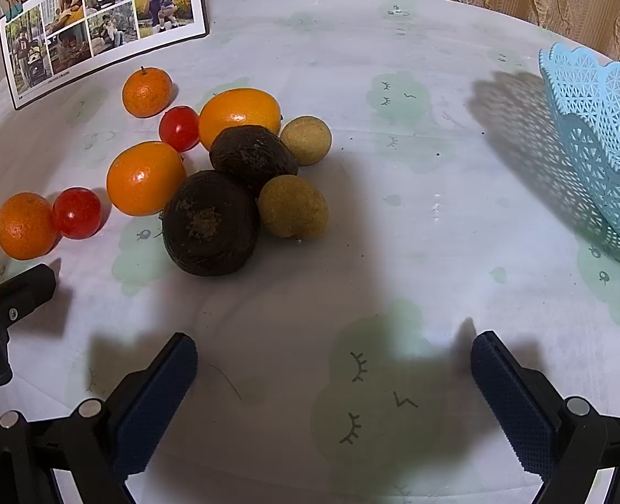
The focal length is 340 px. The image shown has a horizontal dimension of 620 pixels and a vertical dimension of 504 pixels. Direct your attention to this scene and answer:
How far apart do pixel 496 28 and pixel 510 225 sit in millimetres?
333

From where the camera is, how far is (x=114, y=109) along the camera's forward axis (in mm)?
230

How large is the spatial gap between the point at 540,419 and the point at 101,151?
267mm

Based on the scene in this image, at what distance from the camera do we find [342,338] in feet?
0.380

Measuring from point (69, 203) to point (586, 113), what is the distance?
333 millimetres

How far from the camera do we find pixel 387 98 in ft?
0.666

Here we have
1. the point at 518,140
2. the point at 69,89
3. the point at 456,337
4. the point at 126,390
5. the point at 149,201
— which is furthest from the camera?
the point at 69,89

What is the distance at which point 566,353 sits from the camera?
0.331ft

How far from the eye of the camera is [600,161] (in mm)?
95

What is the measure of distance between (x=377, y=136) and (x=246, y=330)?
0.414 feet

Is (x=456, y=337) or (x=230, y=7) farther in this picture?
(x=230, y=7)

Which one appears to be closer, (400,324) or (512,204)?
(400,324)

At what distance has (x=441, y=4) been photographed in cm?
30.8

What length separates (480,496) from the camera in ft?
0.257

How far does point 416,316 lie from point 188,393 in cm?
8.8

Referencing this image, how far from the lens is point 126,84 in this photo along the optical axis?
19.7 cm

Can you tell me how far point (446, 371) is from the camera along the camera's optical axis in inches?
4.14

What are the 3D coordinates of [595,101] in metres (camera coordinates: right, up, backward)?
(0.214, 0.114, -0.167)

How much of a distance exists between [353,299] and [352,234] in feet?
0.099

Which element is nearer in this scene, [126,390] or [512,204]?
[126,390]

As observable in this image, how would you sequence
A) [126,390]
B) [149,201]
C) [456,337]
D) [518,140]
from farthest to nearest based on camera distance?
[518,140] > [149,201] > [456,337] > [126,390]

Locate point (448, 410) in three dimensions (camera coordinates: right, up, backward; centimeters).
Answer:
(4.6, -5.4, -9.7)

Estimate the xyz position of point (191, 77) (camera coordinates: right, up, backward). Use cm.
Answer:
(-10.2, 14.5, -24.4)
